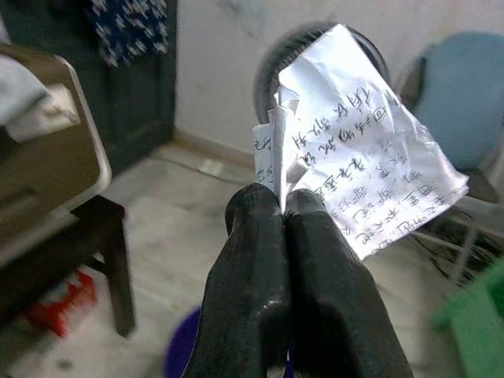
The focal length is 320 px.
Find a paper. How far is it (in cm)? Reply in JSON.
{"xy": [347, 143], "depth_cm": 11.5}
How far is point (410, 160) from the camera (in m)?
0.119
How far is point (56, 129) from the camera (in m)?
0.439
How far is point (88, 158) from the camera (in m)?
0.503
